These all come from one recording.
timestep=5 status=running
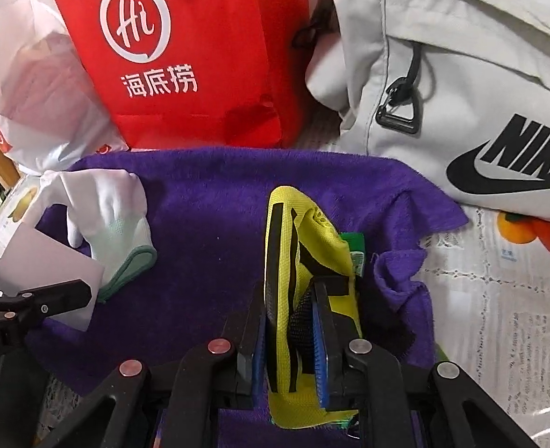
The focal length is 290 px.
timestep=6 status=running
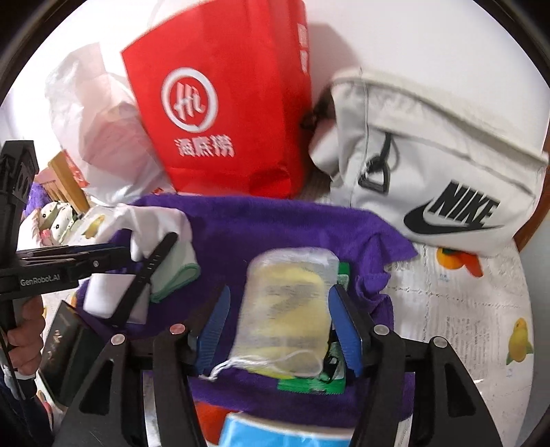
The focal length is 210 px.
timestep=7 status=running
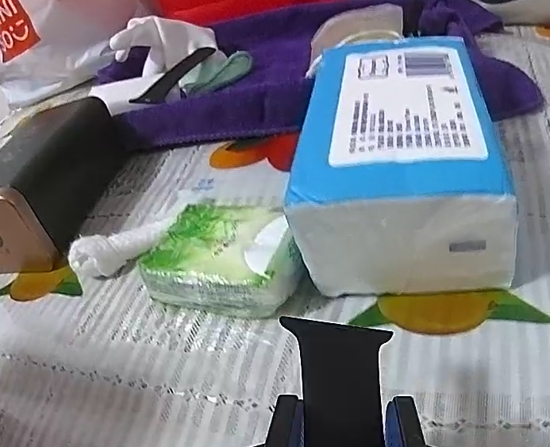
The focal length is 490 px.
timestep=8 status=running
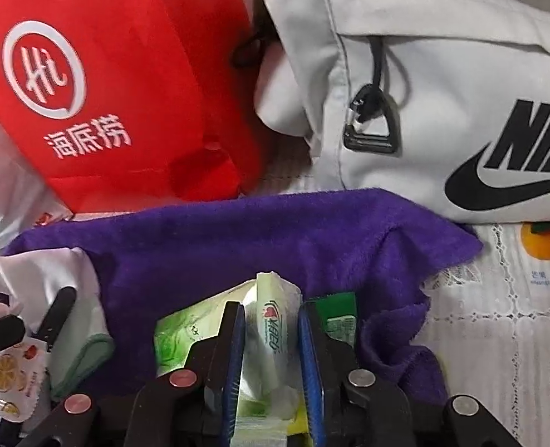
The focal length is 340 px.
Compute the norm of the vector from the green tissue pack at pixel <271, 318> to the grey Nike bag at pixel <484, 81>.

15.0 centimeters

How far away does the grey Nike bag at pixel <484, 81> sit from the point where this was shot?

13.6 centimeters

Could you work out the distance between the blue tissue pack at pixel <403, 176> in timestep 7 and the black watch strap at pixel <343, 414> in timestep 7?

9.9 centimeters

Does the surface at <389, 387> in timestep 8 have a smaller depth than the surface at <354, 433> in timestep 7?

yes

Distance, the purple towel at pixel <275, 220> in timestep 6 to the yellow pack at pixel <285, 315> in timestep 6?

12.7 centimeters

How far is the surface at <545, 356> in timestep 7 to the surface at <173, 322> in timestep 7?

16.8 centimeters

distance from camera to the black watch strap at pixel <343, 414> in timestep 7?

11.1 centimeters

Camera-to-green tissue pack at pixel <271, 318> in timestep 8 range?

12.1 centimeters

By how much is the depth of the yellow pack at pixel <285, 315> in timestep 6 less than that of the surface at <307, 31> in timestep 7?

33.9 centimeters

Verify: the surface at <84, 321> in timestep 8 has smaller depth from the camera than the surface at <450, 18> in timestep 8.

no

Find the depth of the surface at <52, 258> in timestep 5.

16.6 centimeters

